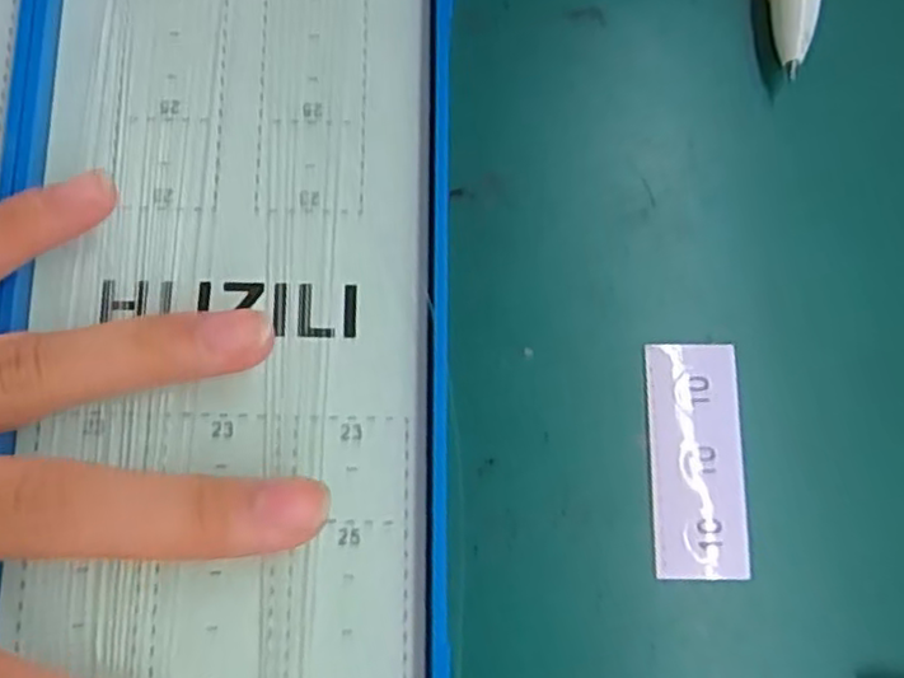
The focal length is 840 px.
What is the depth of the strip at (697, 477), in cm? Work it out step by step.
Edge pixels: (690, 344), (703, 582)
Physical size ≈ 4.7 cm
Size in pixels = √((703 - 690)² + (582 - 344)²) = 238 px
Depth = focal length × physical size / size in pixels = 840 × 4.7 / 238 = 16.6 cm
